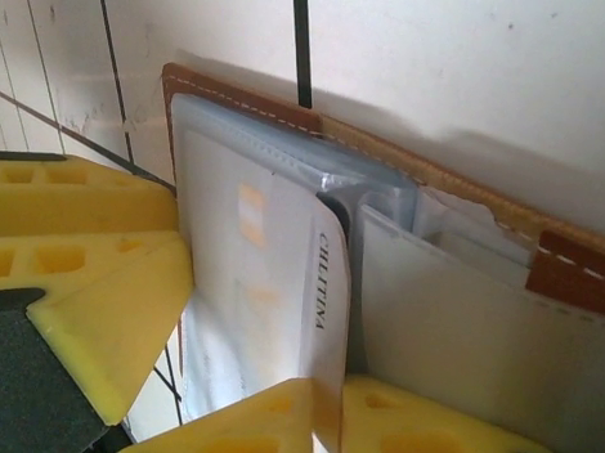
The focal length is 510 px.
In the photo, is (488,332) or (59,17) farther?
(59,17)

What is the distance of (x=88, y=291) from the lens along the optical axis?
0.316 feet

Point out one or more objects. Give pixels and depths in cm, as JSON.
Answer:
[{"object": "white credit card", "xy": [254, 276], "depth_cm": 10.1}]

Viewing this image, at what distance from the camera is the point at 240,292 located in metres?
0.108

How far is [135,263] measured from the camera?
4.20 inches

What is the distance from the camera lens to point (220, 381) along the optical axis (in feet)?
0.420

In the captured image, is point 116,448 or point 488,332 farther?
point 116,448

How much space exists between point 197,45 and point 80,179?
0.172 ft

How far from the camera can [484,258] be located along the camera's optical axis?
6.6 centimetres

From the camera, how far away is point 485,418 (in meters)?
0.070

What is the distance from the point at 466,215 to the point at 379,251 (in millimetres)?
15

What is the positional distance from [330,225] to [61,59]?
18.4 centimetres

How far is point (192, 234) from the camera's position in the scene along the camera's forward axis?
0.399ft

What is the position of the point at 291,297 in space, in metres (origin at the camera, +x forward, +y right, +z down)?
(0.092, -0.002, 0.013)

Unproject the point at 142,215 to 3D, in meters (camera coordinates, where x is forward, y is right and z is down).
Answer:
(0.138, -0.043, -0.003)

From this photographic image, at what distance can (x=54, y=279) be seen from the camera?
0.097 metres

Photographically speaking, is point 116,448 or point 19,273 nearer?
point 19,273

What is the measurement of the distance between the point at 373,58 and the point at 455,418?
5.4 cm
